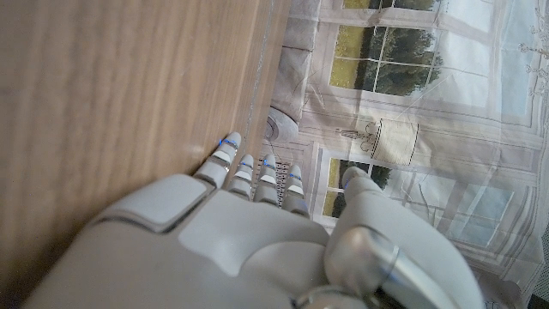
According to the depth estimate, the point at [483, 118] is 19.9 in from the camera.
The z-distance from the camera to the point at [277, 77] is 22.0 in.
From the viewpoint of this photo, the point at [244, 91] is 8.7 in away.
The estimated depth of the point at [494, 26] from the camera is 20.3 in.
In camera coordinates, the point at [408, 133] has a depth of 21.3 in.
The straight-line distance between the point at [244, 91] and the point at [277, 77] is 14.6 in.
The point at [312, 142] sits 22.5 in from the camera.
